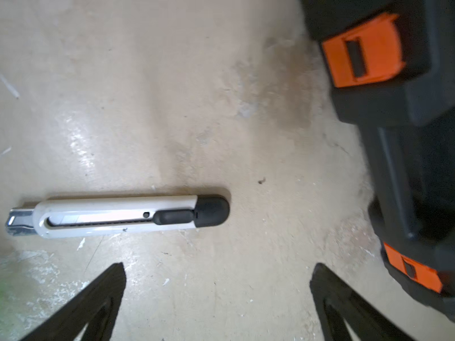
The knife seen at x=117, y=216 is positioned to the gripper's left.
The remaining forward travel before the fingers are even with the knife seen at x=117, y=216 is 2.1 inches.
